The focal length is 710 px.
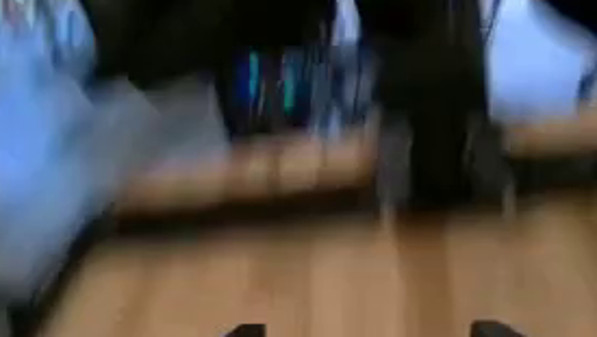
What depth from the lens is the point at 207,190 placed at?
79.7cm

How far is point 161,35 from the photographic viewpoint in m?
0.28

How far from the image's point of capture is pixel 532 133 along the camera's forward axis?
2.532 feet

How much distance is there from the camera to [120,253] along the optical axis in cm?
71.1

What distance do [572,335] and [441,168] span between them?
223 millimetres

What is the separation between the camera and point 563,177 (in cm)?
67.2

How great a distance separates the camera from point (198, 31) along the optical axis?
27.1cm

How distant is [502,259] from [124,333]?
1.060 feet

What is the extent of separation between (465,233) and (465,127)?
0.10m

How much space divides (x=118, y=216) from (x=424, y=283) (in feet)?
1.24

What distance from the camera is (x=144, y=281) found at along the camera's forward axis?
655 mm

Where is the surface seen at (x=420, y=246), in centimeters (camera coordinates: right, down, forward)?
(10.7, 6.9, 61.5)

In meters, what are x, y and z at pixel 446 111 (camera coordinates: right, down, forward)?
(0.131, -0.049, 0.629)

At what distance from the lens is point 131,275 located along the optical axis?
2.205 feet

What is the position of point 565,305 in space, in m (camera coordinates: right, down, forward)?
(0.198, 0.101, 0.510)

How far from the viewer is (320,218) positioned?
0.69m

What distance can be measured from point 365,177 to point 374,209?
70mm
